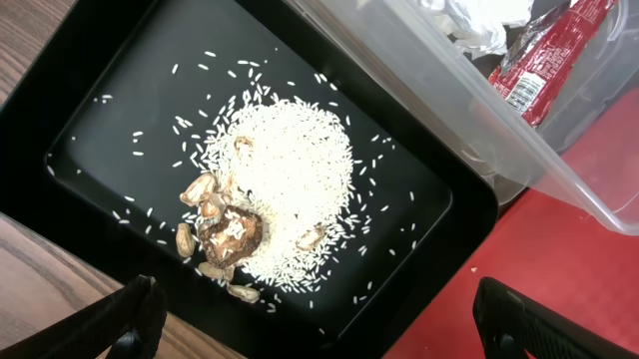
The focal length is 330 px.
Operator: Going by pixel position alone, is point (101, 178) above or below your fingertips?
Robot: above
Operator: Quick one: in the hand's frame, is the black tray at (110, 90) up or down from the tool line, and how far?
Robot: up: 3.4 cm
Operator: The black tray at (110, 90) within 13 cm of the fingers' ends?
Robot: no
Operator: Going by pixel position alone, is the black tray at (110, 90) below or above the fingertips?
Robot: above
